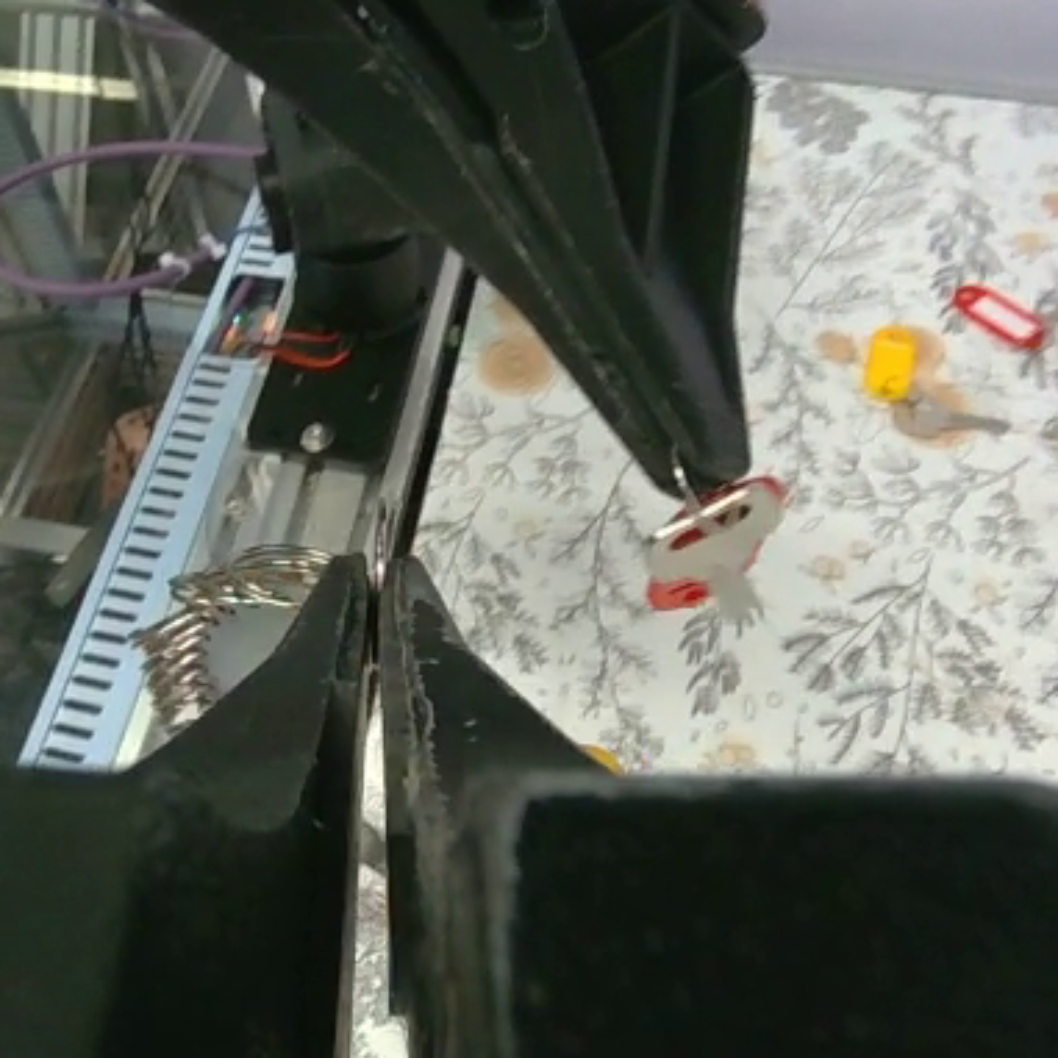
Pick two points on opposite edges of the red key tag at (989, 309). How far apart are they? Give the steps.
Physical size ≈ 4.7 cm
Endpoints: (959, 292), (1043, 340)
Size in the image = sqrt((1043 - 959)^2 + (340 - 292)^2) = 97 px
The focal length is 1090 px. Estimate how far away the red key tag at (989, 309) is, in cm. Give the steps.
Distance from the camera = focal length * physical size / size in the image = 1090 * 4.7 / 97 = 52.8 cm
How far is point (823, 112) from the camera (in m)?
0.648
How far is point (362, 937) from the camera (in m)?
0.091
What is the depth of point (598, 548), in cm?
49.6
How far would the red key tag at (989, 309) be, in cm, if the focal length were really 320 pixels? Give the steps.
Distance from the camera = focal length * physical size / size in the image = 320 * 4.7 / 97 = 15.5 cm
